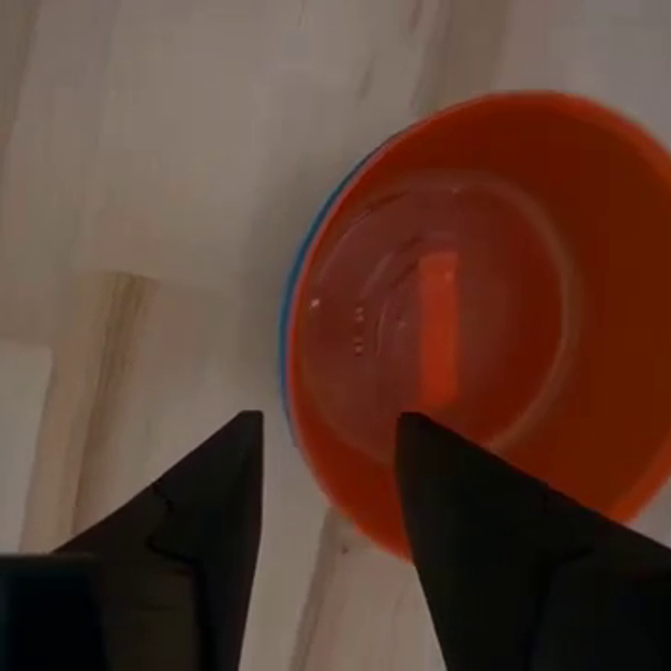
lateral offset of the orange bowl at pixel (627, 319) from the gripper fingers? Right by 9.2 cm
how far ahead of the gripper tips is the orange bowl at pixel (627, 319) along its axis 7.4 cm
